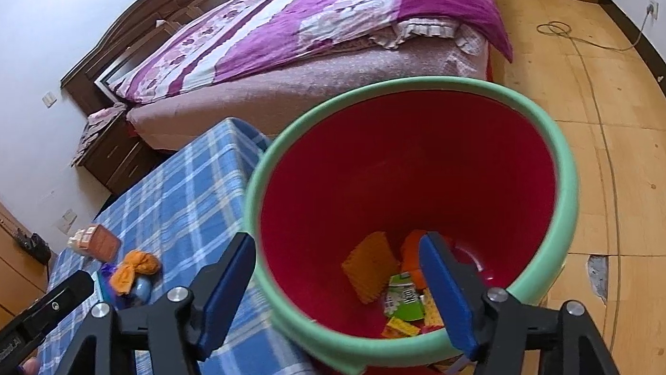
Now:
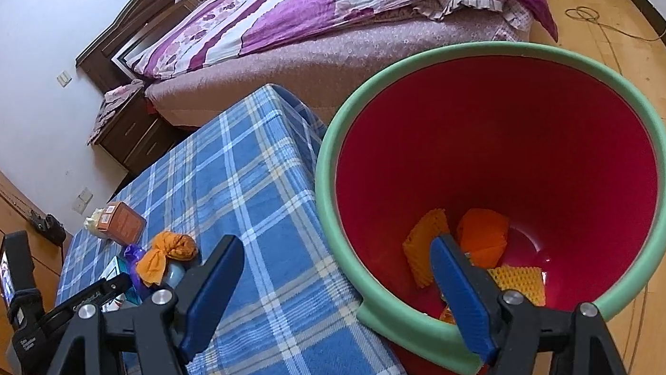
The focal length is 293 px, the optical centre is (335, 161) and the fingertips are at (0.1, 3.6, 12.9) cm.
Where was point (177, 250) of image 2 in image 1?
[143, 266]
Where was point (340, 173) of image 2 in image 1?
[265, 204]
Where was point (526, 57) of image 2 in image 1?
[452, 91]
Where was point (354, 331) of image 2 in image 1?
[269, 334]
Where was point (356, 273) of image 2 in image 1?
[269, 293]
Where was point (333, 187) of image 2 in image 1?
[255, 216]
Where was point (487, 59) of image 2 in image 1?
[416, 93]
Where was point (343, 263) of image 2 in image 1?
[261, 282]
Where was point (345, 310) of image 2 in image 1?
[263, 315]
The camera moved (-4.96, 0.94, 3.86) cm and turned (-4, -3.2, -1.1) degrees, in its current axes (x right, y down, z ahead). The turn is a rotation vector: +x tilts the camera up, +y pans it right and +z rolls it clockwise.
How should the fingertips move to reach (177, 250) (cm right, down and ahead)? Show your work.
Match in image 1: (143, 266)
Lens distortion: too large to triangulate
Depth ≈ 22.3 cm
Right of the camera ≈ -14.0 cm
Down from the camera ≈ 7.9 cm
Offset = (right, down, depth) - fingertips = (-14.0, 7.9, 22.3) - (0.1, 3.6, 12.9) = (-14.1, 4.3, 9.4) cm
Would closing now pinch that exact spot? no
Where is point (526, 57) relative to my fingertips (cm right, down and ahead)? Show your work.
Match in image 1: (452, 91)
Lens distortion: too large to triangulate
Depth ≈ 20.4 cm
Right of the camera ≈ 16.7 cm
Down from the camera ≈ -9.1 cm
Offset = (right, down, depth) - fingertips = (16.7, -9.1, 20.4) - (0.1, 3.6, 12.9) = (16.6, -12.7, 7.5) cm
Would closing now pinch that exact spot? no
